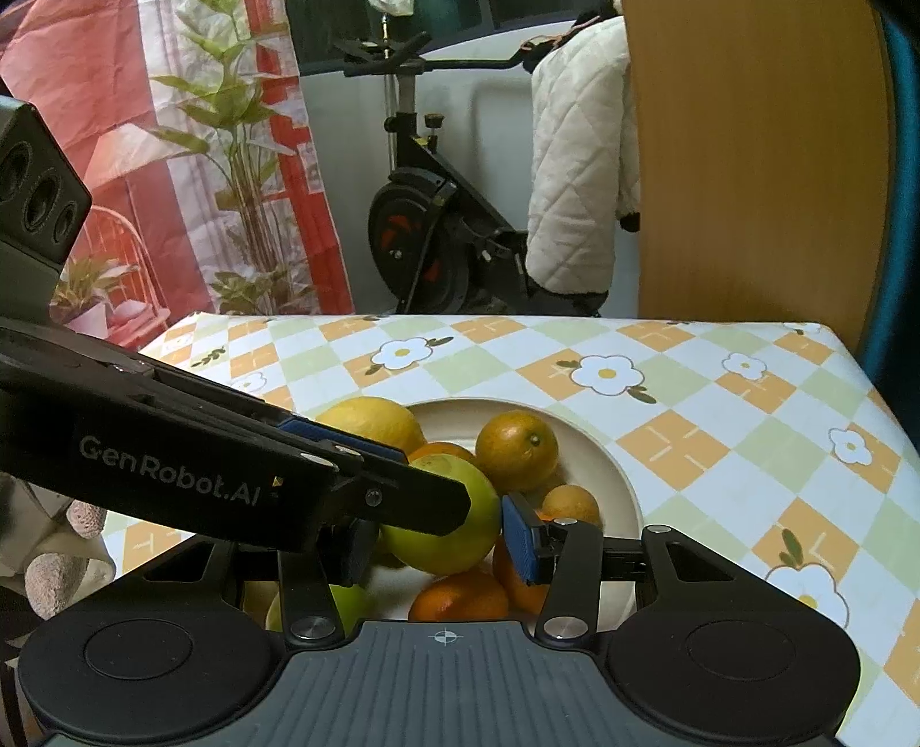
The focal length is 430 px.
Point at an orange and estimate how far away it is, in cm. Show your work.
Position in the image: (516, 447)
Edges: (492, 419), (542, 484)
Size in the image = √((542 - 492)² + (484 - 419)²) = 82 px
Real size ≈ 4.2 cm
Distance = focal length · real size / size in the image = 430 · 4.2 / 82 = 22.0 cm
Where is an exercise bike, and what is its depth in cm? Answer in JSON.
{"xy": [445, 253], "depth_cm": 116.9}
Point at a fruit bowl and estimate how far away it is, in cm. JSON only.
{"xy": [458, 418], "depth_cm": 26.2}
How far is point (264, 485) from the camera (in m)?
0.073
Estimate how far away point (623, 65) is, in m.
0.439
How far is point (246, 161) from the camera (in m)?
0.842
